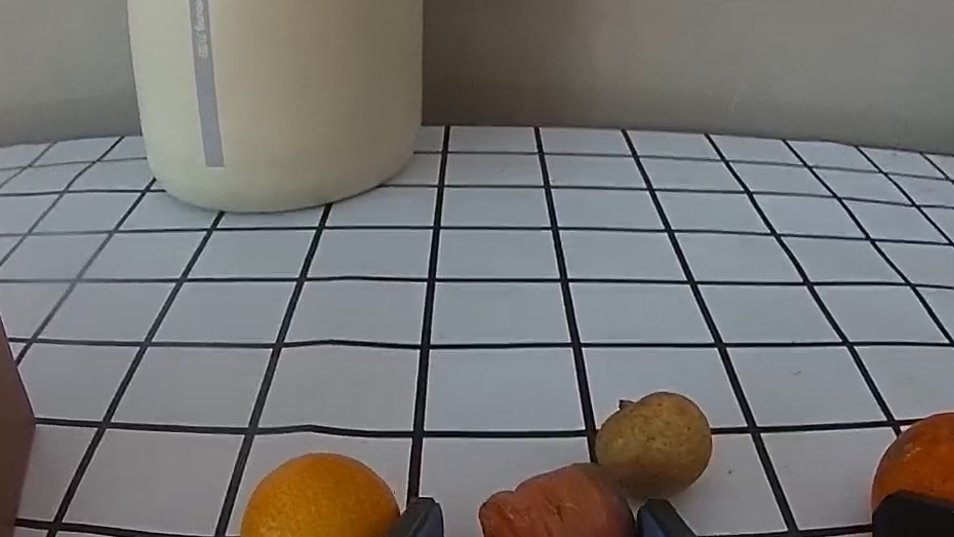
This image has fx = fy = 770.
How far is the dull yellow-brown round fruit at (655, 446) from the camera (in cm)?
19.1
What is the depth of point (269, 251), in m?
0.28
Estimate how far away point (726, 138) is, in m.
0.41
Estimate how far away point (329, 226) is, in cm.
30.4
